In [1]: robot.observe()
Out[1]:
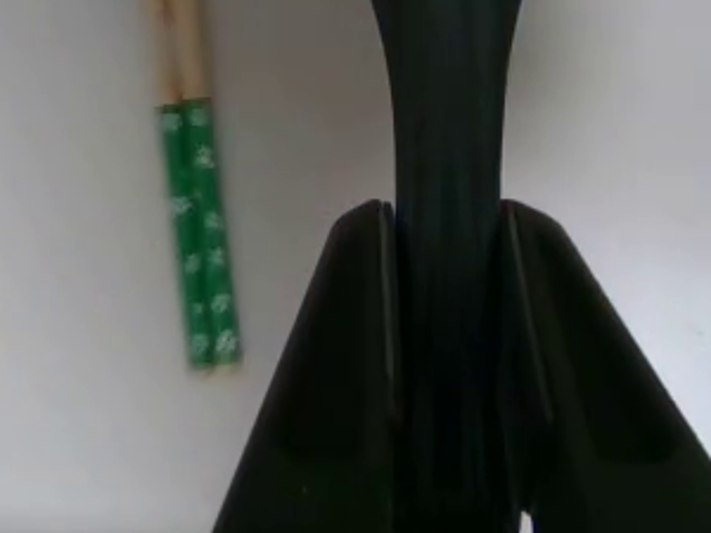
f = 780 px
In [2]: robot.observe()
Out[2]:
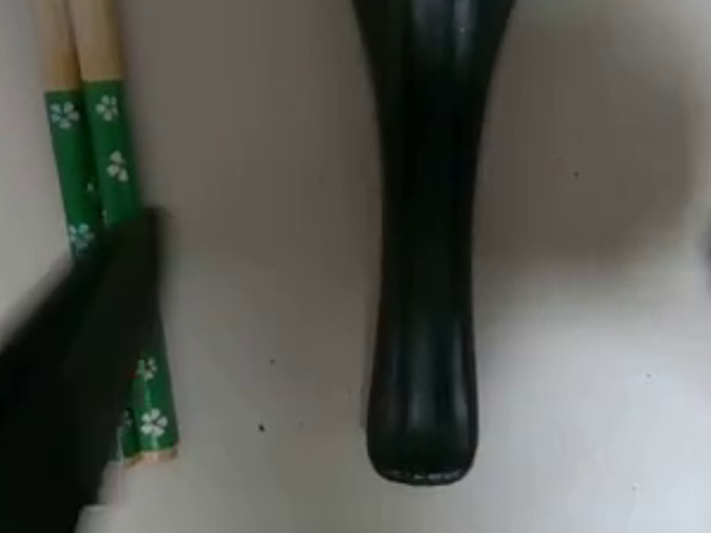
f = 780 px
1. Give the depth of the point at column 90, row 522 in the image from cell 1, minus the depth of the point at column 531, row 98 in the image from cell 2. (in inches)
3.9 inches
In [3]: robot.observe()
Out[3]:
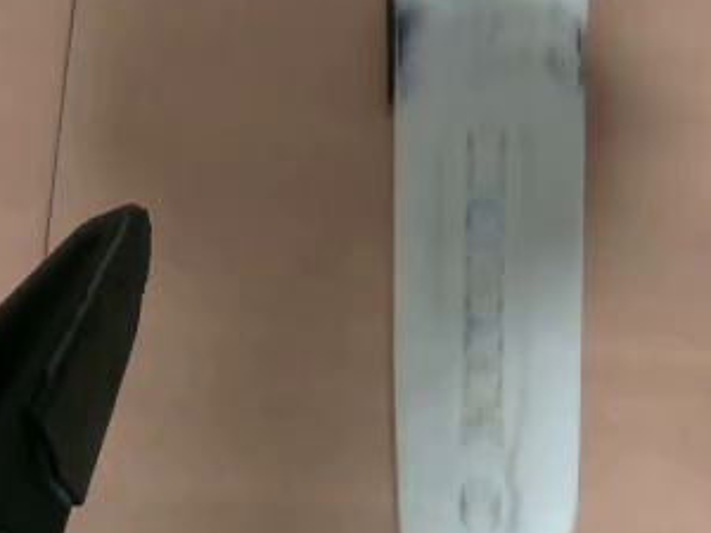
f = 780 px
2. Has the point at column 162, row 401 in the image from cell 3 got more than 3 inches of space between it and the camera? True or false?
true
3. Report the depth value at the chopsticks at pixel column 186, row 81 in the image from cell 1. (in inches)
8.4 inches
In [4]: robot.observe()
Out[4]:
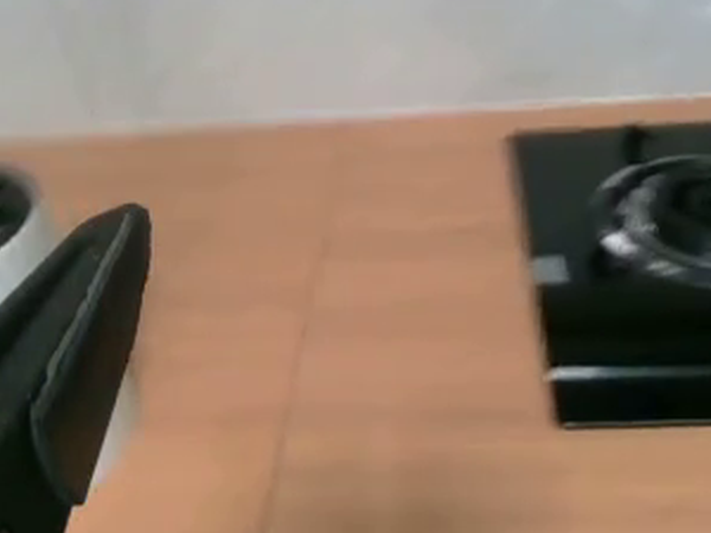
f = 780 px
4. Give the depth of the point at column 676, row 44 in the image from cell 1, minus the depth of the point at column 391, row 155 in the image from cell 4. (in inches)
-24.9 inches
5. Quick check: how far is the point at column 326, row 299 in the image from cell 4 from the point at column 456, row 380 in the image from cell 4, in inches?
5.7 inches
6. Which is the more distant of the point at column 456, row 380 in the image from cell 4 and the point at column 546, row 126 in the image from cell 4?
the point at column 546, row 126 in the image from cell 4
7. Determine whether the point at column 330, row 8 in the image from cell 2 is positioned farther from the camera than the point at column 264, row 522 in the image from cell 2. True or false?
false
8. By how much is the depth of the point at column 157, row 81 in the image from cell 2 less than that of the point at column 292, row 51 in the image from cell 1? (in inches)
2.4 inches
